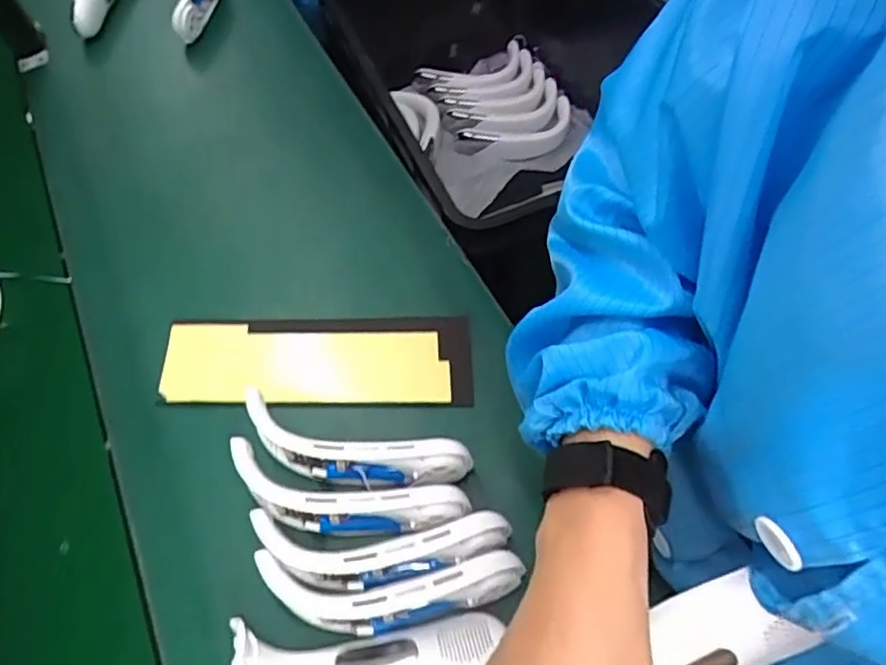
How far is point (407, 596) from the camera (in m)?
0.448
